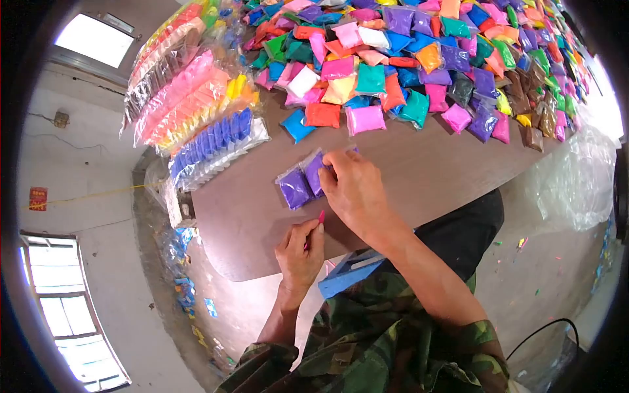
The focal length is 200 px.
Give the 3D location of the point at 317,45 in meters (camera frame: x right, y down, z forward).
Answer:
(-0.012, -0.275, 0.299)

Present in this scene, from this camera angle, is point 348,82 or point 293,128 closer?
point 348,82

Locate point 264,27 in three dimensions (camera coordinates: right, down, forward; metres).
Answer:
(-0.156, -0.433, 0.373)

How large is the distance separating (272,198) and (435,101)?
0.38 meters

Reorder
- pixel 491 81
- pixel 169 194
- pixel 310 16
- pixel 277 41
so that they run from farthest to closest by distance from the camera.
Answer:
pixel 169 194 → pixel 277 41 → pixel 310 16 → pixel 491 81

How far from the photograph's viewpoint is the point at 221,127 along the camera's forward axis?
13.80 inches

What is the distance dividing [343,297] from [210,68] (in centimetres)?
52.1

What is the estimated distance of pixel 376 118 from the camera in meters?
0.33

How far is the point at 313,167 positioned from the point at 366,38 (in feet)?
0.88

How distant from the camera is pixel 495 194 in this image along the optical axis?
0.29 m

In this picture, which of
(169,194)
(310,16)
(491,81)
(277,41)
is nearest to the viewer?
(491,81)

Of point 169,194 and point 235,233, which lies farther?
point 169,194

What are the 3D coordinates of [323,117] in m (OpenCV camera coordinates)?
(-0.002, -0.143, 0.359)

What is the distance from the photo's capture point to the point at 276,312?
330 mm

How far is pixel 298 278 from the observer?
31.5 cm

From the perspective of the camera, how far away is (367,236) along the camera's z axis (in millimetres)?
249

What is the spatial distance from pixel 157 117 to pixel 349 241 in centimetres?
47.1

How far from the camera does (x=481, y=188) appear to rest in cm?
28.6

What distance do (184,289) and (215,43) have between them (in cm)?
189.9

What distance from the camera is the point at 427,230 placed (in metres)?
0.32

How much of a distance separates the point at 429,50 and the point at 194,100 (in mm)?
452

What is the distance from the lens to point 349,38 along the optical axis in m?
0.29
